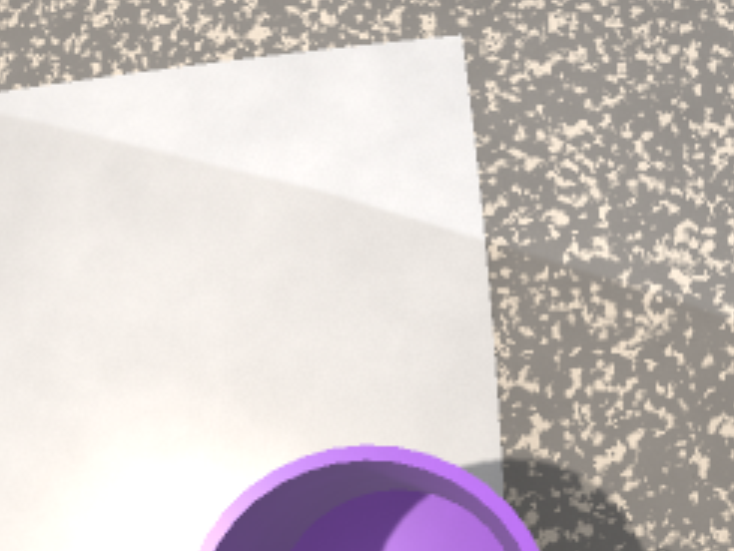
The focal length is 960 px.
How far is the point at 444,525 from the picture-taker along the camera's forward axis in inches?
10.13

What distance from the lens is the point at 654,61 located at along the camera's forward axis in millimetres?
295

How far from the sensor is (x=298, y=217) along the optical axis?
0.29 m

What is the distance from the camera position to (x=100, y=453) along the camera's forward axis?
277 mm

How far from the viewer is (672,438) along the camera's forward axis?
0.26 metres

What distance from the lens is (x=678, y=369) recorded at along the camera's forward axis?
267mm
